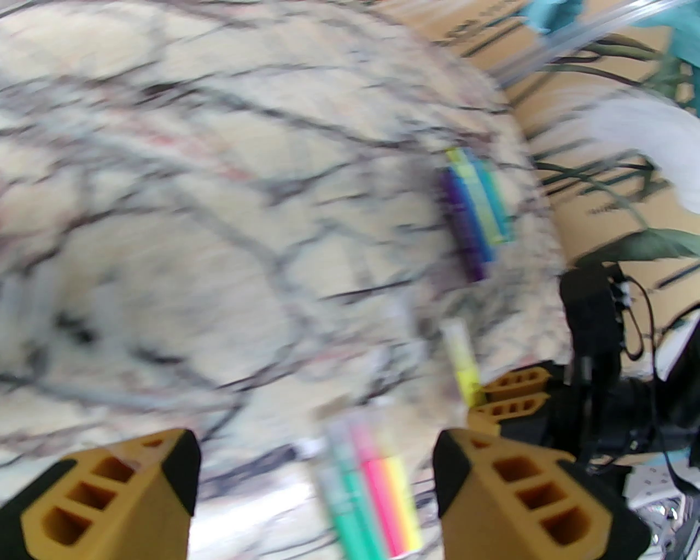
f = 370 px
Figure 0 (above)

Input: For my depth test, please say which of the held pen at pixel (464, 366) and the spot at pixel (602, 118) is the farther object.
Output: the spot at pixel (602, 118)
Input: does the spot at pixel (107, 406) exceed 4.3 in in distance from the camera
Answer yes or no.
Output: yes
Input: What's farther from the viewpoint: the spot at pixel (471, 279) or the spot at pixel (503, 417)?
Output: the spot at pixel (471, 279)
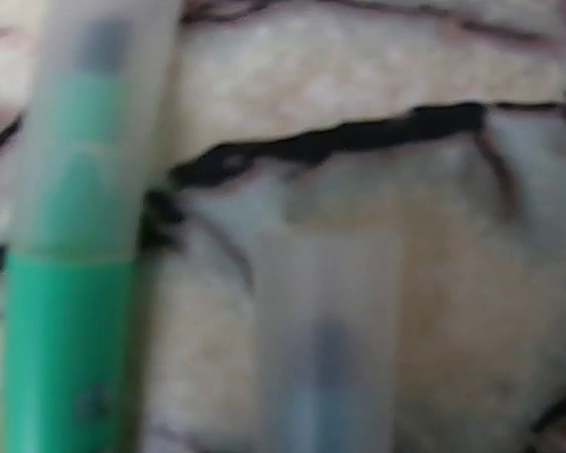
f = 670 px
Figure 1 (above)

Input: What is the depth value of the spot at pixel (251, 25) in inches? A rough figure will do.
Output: approx. 3 in
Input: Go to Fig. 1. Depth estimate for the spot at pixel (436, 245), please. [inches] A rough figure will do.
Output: approx. 3 in
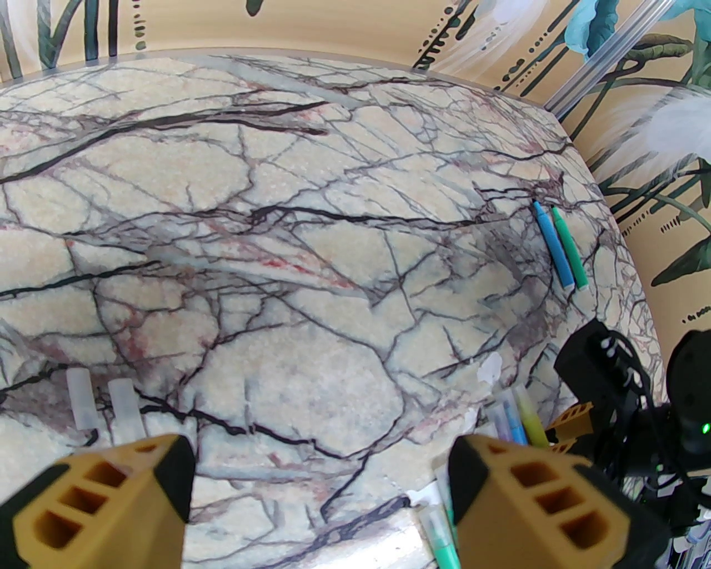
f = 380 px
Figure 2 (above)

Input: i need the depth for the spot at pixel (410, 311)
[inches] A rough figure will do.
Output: approx. 11 in
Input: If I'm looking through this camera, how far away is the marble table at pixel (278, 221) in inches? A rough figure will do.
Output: approx. 11 in
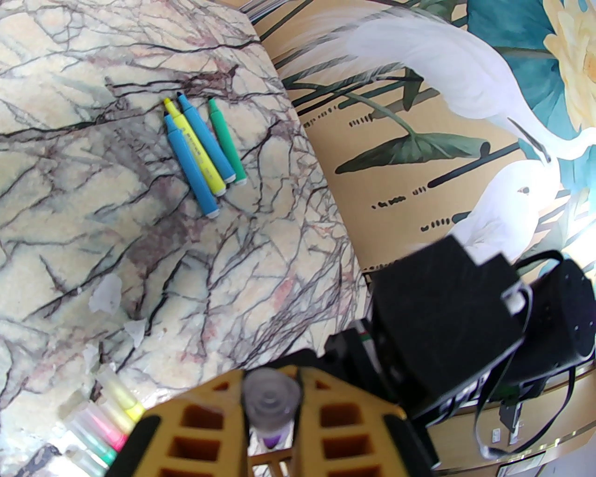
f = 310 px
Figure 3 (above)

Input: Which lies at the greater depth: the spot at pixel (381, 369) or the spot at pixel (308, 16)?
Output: the spot at pixel (308, 16)
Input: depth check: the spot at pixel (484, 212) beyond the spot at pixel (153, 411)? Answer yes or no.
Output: yes
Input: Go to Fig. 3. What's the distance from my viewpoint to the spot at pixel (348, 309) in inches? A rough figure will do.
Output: approx. 22 in
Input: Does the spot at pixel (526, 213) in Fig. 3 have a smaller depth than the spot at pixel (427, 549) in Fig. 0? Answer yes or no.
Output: no
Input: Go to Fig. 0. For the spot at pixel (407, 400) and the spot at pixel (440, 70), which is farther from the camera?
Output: the spot at pixel (440, 70)
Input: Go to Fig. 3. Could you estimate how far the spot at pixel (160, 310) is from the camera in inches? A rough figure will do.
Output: approx. 10 in
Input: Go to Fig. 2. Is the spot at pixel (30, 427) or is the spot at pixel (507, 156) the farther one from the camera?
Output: the spot at pixel (507, 156)
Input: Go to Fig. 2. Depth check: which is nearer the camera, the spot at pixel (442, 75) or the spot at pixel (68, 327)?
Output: the spot at pixel (68, 327)
